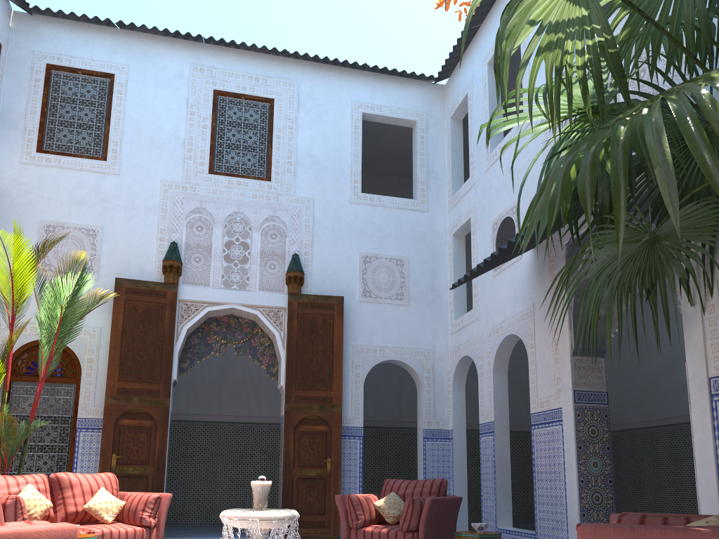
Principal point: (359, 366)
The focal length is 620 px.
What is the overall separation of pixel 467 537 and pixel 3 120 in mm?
5784

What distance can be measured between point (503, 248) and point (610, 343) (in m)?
1.09

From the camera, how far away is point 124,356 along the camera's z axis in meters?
5.75

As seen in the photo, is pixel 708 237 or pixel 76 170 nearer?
pixel 708 237

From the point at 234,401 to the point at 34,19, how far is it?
15.6 ft

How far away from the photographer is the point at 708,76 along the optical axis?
5.99 feet

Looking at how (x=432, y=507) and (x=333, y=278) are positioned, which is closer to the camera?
(x=432, y=507)

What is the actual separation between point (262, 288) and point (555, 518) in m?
3.58

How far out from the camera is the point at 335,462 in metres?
6.04

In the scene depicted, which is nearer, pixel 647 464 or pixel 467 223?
pixel 467 223

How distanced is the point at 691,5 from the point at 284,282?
443cm

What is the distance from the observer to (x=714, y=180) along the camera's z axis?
5.07ft

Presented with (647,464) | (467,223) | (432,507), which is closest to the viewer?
(432,507)

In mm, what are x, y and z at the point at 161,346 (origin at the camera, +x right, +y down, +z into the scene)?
(-1889, -194, 5877)

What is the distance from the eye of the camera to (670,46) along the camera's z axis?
8.42 feet

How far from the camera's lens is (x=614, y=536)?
1590 mm

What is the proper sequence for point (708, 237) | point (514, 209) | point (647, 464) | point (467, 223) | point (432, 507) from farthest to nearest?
point (647, 464), point (467, 223), point (514, 209), point (432, 507), point (708, 237)

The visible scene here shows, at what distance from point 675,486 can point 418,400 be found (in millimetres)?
3714

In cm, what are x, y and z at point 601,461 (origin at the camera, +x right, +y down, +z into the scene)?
(169, 66, 430)

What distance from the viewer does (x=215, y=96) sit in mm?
6550

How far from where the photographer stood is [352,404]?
631 cm

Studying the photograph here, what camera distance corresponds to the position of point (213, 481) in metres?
8.05

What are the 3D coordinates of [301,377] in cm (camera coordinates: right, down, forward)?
(-58, 11, 615)
